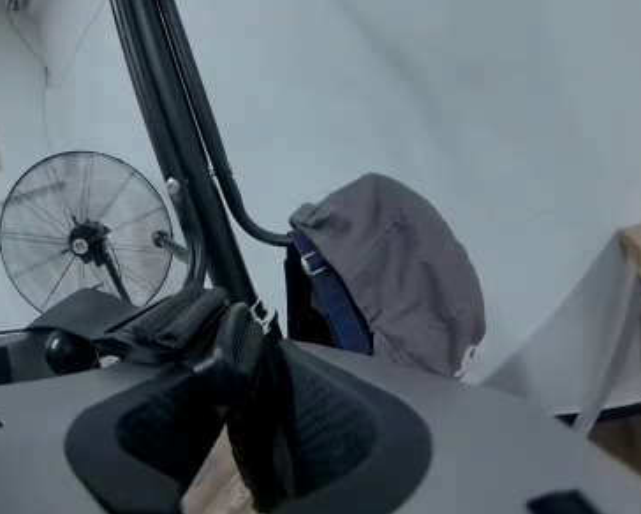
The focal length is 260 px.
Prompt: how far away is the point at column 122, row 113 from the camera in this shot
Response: 90.5 cm

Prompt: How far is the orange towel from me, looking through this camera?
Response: Not in this picture

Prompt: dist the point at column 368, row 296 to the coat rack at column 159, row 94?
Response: 21.8 cm

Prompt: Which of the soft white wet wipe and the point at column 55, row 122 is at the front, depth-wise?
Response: Not in view

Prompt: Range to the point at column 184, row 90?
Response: 15.2 cm

